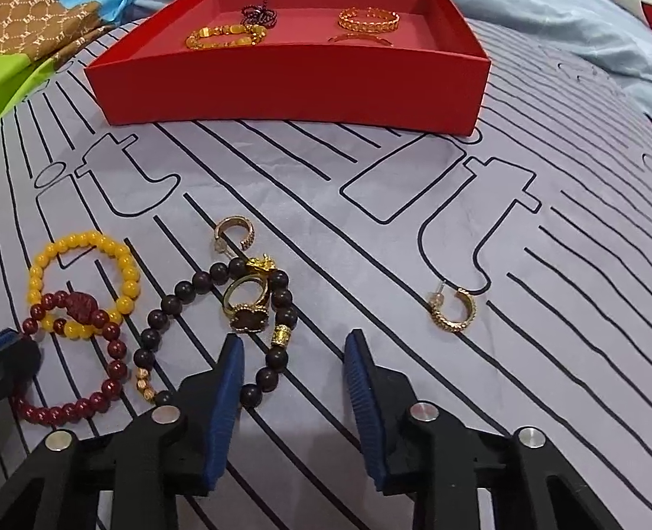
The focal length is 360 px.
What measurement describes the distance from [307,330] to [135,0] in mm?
594

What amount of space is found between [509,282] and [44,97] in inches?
16.22

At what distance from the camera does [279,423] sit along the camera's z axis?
114 mm

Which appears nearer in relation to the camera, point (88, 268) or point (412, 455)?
point (412, 455)

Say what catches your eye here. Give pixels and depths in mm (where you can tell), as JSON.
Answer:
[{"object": "brown bead bracelet", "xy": [175, 306]}, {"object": "gold ring", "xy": [243, 297]}, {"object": "red box", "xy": [294, 97], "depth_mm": 186}, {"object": "small gold hoop", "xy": [234, 233]}, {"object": "gold hoop earring", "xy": [456, 309]}]

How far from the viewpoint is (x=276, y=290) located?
137 mm

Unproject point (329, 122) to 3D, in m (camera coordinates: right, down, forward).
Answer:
(0.003, -0.081, 0.199)

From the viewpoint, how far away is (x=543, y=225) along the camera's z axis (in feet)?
0.519

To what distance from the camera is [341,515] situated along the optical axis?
0.316 ft

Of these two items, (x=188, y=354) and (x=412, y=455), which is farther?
(x=188, y=354)

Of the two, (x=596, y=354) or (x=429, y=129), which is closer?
(x=596, y=354)

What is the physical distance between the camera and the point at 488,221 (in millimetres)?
160

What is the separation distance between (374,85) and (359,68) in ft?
0.041

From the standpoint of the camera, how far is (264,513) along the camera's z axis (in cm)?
9.7

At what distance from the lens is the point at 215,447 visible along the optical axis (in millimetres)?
73

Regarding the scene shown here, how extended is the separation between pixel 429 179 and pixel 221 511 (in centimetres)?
16.8

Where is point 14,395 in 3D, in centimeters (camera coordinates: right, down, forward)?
(-13.4, 5.9, 10.8)

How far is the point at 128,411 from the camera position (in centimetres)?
11.3
